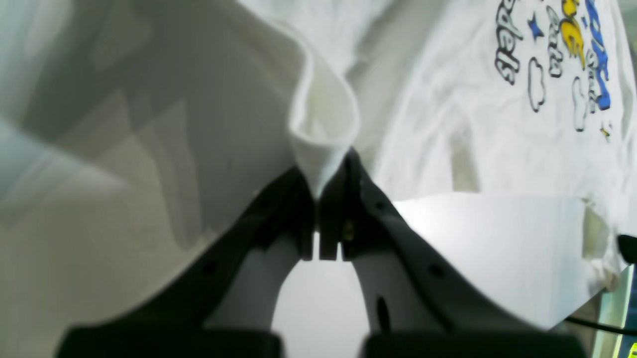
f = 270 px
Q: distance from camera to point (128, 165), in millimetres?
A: about 104 mm
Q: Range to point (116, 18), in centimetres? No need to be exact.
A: about 10 cm
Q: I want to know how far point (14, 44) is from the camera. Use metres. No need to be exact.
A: about 0.09 m
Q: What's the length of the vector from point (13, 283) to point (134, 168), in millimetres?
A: about 53 mm
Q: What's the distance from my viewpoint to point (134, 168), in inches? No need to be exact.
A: about 4 in
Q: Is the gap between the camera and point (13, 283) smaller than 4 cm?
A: no
